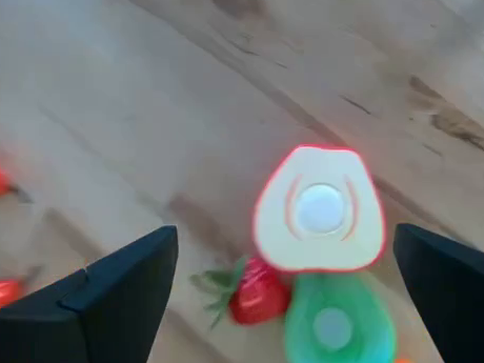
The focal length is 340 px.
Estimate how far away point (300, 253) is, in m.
0.140
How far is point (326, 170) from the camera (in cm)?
15.0
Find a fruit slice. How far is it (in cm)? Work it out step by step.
Pixel: (318, 216)
Endpoints: (256, 209), (380, 209)
Apparent size = 380 − 256 = 124 px
True size ≈ 5.2 cm
Distance = focal length × true size ÷ apparent size = 340 × 5.2 ÷ 124 = 14.3 cm
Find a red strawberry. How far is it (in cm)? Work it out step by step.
Pixel: (249, 288)
Endpoints: (234, 268), (256, 323)
Apparent size = √((256 − 234)² + (323 − 268)²) = 59 px
True size ≈ 2.7 cm
Distance = focal length × true size ÷ apparent size = 340 × 2.7 ÷ 59 = 15.6 cm
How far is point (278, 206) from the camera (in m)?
0.148
